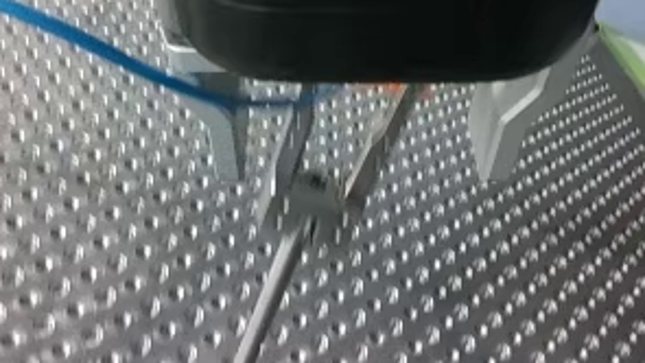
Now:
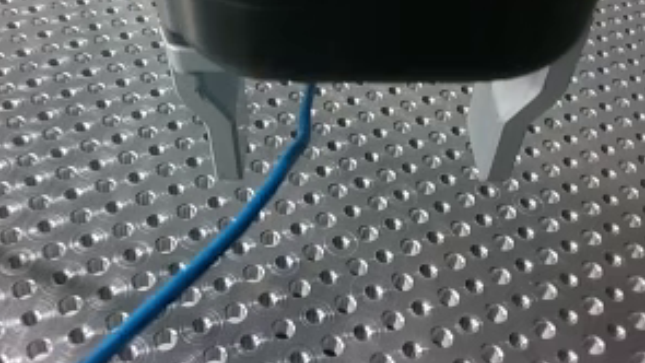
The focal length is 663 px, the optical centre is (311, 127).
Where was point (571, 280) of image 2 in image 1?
[418, 177]
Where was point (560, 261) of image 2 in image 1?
[410, 165]
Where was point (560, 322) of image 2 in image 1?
[417, 198]
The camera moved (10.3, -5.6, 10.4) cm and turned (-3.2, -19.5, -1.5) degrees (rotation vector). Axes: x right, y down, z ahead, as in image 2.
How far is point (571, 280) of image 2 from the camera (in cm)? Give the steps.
In image 1: (418, 177)
Lens distortion: small
Without the rotation = (418, 177) rotated by (3.2, 19.5, 1.5) degrees = (672, 150)
Parallax in y = 150 - 280 = -130 px
Pixels from centre = 150 - 127 = 23 px
Depth = (focal length × move down - pixels from centre × move ahead) / parallax = (663 × (-5.6) - 23 × 10.4) / (-130) = (-3712.8 - 239.2) / (-130) = -3952 / (-130) = 30.4 cm
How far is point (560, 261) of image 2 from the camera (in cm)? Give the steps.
In image 1: (410, 165)
Lens distortion: small
Without the rotation = (410, 165) rotated by (3.2, 19.5, 1.5) degrees = (662, 136)
Parallax in y = 136 - 261 = -125 px
Pixels from centre = 136 - 127 = 9 px
Depth = (focal length × move down - pixels from centre × move ahead) / parallax = (663 × (-5.6) - 9 × 10.4) / (-125) = (-3712.8 - 93.6) / (-125) = -3806.4 / (-125) = 30.5 cm
